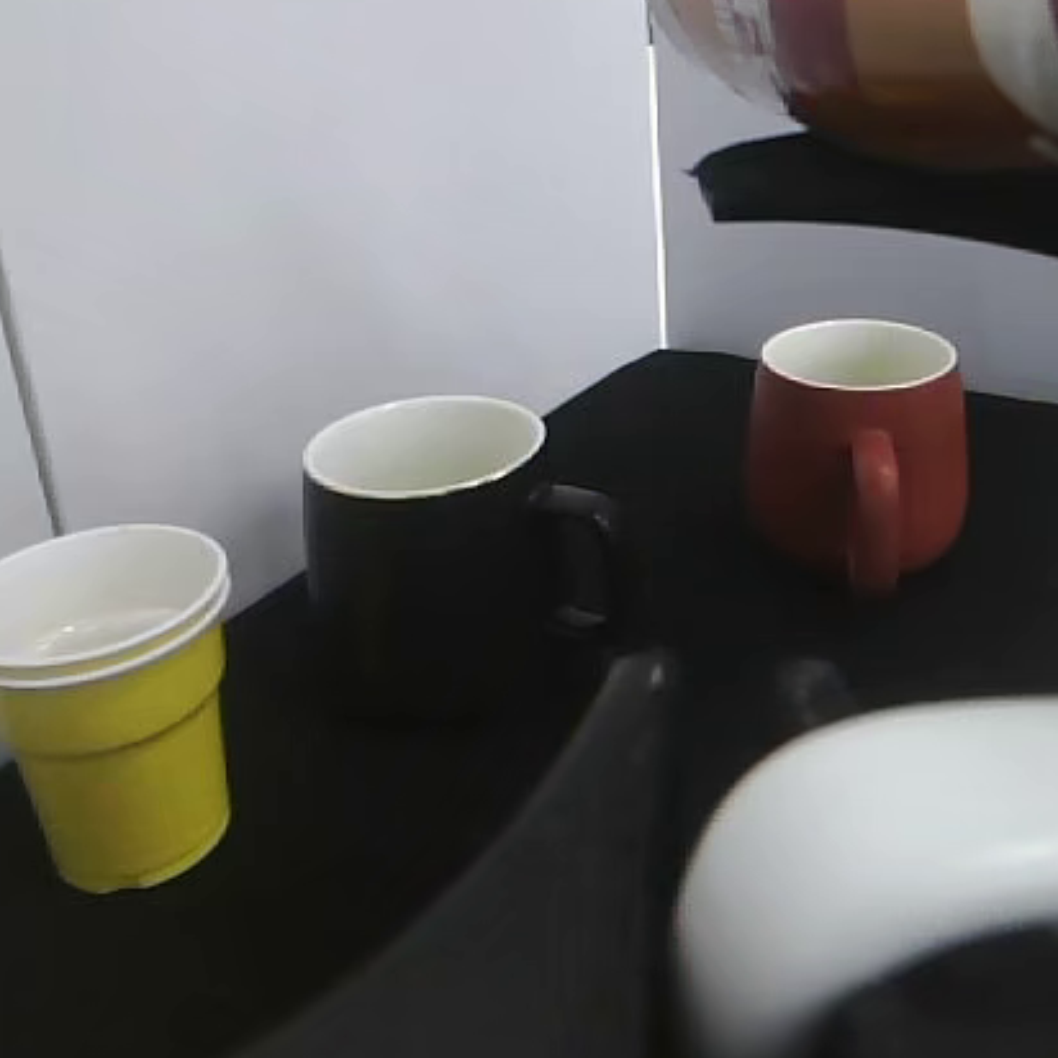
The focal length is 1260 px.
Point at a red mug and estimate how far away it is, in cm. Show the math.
Position in the image: (861, 442)
Edge pixels: (748, 455), (966, 455)
Size in the image = 966 - 748 = 218 px
Actual size ≈ 8.5 cm
Depth = focal length · actual size / size in the image = 1260 · 8.5 / 218 = 49.1 cm
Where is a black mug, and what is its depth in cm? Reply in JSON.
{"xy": [424, 545], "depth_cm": 39.4}
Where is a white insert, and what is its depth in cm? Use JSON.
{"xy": [88, 594], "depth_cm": 37.0}
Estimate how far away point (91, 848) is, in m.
0.347
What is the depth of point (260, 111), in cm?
46.4
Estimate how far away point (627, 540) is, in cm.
41.3
